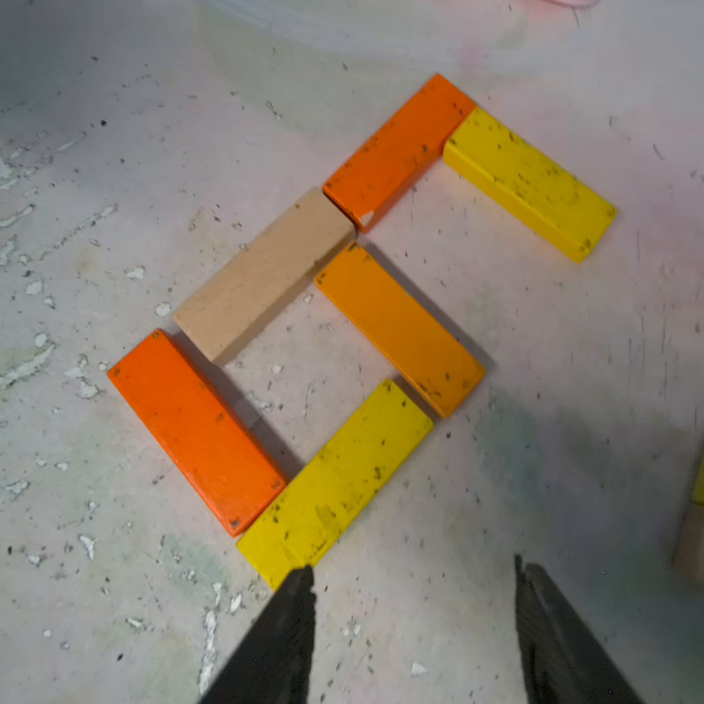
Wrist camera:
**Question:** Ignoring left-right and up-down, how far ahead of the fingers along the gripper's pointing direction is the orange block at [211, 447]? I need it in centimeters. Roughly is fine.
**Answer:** It's 9 cm.

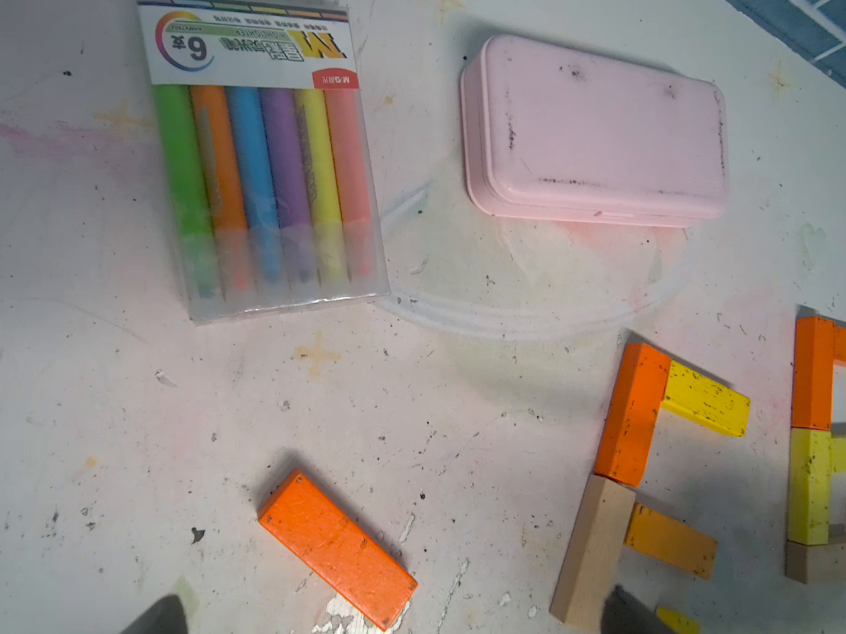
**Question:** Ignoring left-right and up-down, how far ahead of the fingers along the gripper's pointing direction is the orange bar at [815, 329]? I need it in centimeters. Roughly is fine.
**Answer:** It's 27 cm.

